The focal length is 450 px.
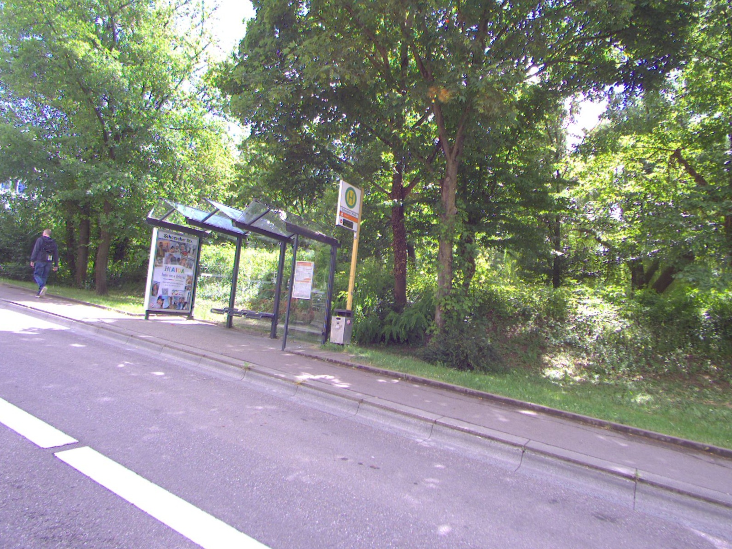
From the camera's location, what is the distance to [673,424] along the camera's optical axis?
621cm

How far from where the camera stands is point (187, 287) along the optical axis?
39.8 ft

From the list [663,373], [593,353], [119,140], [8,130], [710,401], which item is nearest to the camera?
[710,401]

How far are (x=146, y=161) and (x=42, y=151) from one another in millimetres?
2850

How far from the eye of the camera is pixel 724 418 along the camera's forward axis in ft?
24.4

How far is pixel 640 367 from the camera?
10162 millimetres

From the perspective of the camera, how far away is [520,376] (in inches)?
387

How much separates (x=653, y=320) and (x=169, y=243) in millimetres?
13039

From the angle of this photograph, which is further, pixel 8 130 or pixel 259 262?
pixel 259 262

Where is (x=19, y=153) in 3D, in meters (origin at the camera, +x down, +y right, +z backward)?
(-3.34, -9.97, -13.16)

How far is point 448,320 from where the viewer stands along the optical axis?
9.71 m

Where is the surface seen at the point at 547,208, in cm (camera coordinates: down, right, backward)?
(-161, 462, -1149)

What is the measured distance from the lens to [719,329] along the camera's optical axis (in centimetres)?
1124

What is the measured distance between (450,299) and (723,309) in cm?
809

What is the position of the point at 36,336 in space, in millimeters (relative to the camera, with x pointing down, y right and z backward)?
(1036, -5652, -7765)

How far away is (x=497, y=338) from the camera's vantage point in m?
12.2

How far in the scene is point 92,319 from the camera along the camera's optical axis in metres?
9.73

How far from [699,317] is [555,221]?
911 cm

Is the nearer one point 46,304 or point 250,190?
point 46,304

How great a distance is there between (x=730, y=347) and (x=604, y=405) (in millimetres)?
5986

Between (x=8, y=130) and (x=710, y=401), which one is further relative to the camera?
(x=8, y=130)

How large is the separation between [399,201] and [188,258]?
6.16 m

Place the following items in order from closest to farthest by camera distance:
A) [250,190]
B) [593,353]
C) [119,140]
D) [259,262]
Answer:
1. [593,353]
2. [119,140]
3. [259,262]
4. [250,190]
